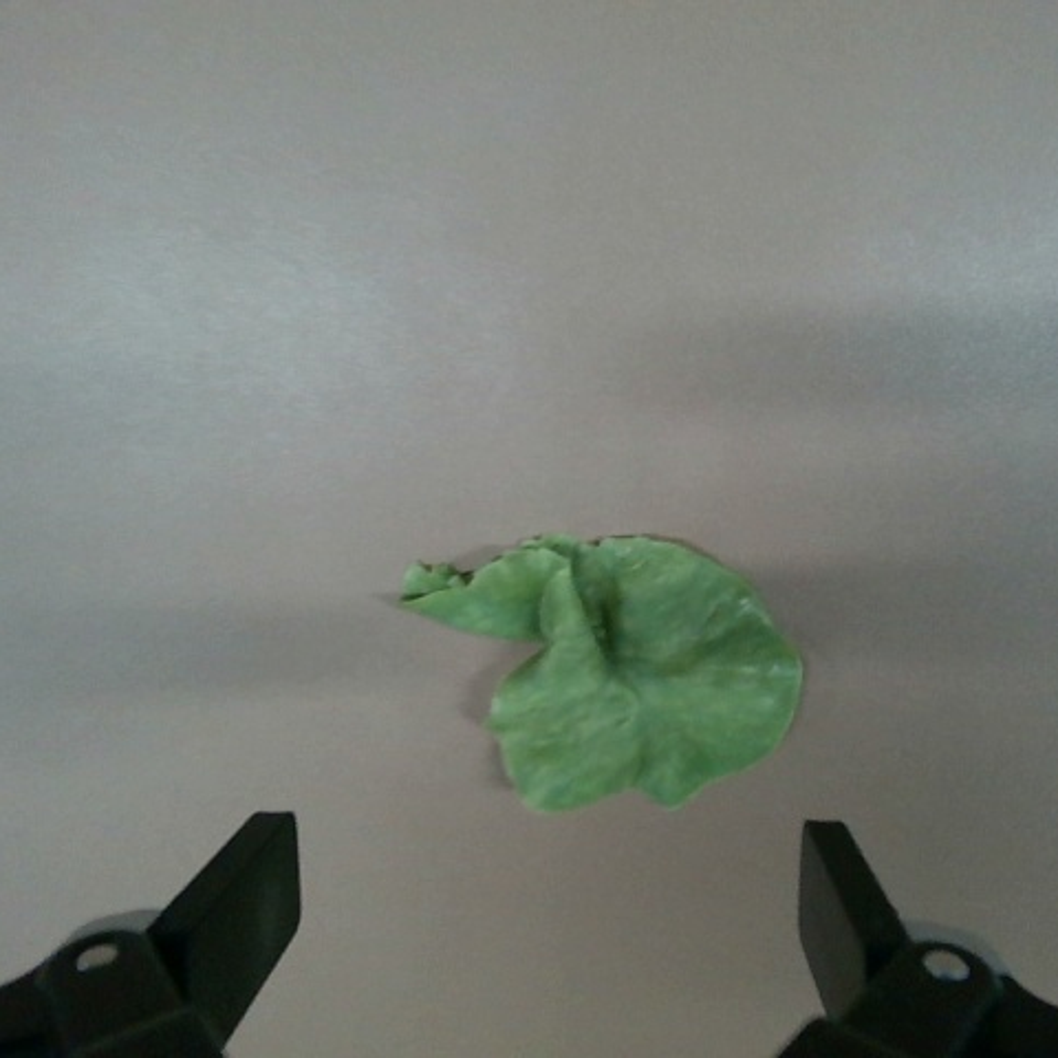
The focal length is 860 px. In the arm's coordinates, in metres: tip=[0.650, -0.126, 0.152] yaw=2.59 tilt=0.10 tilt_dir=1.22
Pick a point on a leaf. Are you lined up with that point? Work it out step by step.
Leaf: pixel (664, 682)
Going straight down, the gripper lands at: (566, 642)
Gap right in the picture ≈ 0.035 m
Gap up in the picture ≈ -0.018 m
Picture right, in the arm's axes = (cos(yaw), sin(yaw)) = (cos(2.59), sin(2.59)) = (-0.852, 0.524)
Picture up, in the arm's axes = (-sin(yaw), cos(yaw)) = (-0.524, -0.852)
Move = gap right × picture right + gap up × picture up = 0.035 × (-0.852, 0.524) + (-0.018) × (-0.524, -0.852) = (-0.020, 0.034) m
Goal = tip + move = (0.650, -0.126) + (-0.020, 0.034) = (0.630, -0.092) m
Distance to move = √((-0.020)² + 0.034²) = 0.039 m
Lined up (within 0.02 m)? 0.039 ≥ 0.02, so no
